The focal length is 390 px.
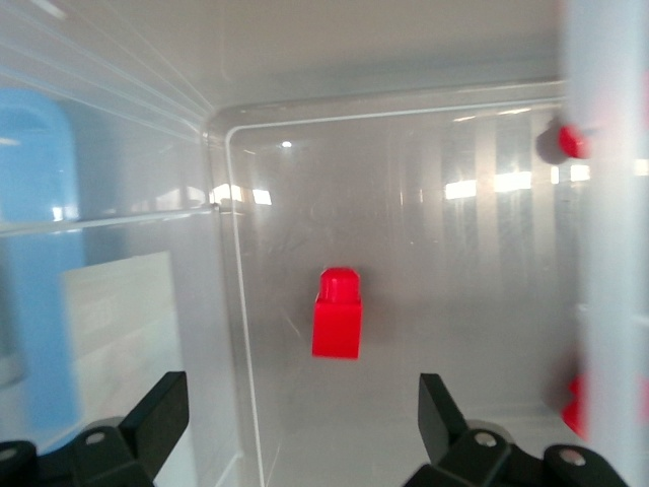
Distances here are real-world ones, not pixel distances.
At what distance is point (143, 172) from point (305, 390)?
0.202 meters

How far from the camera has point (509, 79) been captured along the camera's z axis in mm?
268

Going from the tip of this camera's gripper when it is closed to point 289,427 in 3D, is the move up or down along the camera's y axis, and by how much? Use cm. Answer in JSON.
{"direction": "down", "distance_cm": 7.6}

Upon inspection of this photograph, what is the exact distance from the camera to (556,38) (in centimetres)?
25.7

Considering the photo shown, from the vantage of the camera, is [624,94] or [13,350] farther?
[13,350]

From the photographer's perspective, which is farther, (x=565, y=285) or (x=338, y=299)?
(x=565, y=285)

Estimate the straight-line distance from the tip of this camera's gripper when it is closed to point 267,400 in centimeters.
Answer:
15.1

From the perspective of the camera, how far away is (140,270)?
11.54 inches

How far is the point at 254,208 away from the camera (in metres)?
0.287

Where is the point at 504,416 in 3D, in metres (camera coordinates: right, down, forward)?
(0.133, 0.127, 0.294)

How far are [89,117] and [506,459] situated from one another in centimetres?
32.3

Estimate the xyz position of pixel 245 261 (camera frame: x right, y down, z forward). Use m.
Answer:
(-0.060, 0.010, 0.291)

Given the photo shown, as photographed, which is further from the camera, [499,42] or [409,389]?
[409,389]

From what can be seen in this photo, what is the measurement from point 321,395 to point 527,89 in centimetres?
26.5

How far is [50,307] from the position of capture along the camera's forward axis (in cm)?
29.3

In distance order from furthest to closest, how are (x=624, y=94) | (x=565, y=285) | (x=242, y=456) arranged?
(x=242, y=456)
(x=565, y=285)
(x=624, y=94)

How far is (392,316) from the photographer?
0.952 ft

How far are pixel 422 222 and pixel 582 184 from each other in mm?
115

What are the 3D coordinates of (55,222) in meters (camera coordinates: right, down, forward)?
(-0.203, -0.019, 0.291)

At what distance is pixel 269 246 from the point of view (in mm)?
289

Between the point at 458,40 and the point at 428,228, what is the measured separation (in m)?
0.128

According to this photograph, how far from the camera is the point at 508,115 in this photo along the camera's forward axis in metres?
0.272

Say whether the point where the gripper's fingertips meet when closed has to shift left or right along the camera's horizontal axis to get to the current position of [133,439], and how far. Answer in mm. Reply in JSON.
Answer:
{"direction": "left", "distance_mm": 47}

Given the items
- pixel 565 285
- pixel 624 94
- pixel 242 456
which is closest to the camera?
pixel 624 94

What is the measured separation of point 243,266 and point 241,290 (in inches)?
0.73

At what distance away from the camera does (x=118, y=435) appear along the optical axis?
10.8cm

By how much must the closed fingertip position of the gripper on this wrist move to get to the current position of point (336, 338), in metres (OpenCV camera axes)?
(0.016, -0.004, 0.089)
